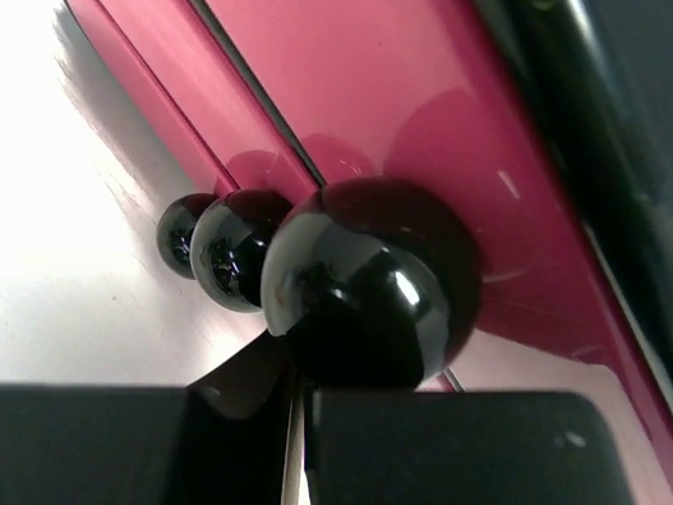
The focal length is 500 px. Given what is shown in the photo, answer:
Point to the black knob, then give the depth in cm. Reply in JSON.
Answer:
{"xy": [370, 284], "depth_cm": 6.8}

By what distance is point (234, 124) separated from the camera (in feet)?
0.412

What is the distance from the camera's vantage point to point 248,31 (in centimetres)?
8.4

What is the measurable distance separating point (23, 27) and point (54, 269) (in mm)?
88

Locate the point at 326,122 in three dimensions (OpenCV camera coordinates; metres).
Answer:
(-0.002, -0.022, 0.085)

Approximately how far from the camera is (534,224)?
0.201 ft

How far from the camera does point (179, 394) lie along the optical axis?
0.035 m

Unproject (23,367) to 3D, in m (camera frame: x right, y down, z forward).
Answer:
(-0.117, 0.043, 0.185)

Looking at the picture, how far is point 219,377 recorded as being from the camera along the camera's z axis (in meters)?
0.083

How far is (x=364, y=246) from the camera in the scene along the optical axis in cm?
6.8

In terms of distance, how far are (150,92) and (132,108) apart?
0.126ft

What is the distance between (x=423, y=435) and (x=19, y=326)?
0.643ft

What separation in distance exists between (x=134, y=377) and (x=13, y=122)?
107 mm

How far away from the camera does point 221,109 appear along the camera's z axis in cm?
12.5

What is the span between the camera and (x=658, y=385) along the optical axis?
0.225 feet

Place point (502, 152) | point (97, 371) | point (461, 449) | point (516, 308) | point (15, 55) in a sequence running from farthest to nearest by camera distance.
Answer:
point (97, 371) > point (15, 55) > point (516, 308) > point (502, 152) > point (461, 449)

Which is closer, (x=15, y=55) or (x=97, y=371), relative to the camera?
(x=15, y=55)

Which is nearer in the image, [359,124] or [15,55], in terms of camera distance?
[359,124]
